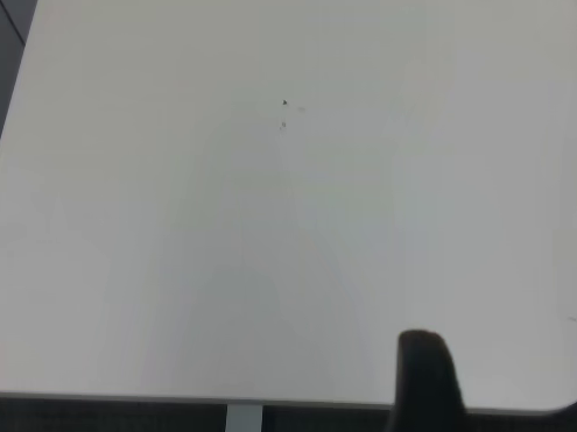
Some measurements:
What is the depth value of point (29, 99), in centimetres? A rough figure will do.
59 cm

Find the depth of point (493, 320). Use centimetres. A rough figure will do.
48 cm

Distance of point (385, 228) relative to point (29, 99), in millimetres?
304 mm

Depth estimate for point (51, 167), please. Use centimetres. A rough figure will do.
55 cm

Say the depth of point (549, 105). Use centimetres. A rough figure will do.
55 cm

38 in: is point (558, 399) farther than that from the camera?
No

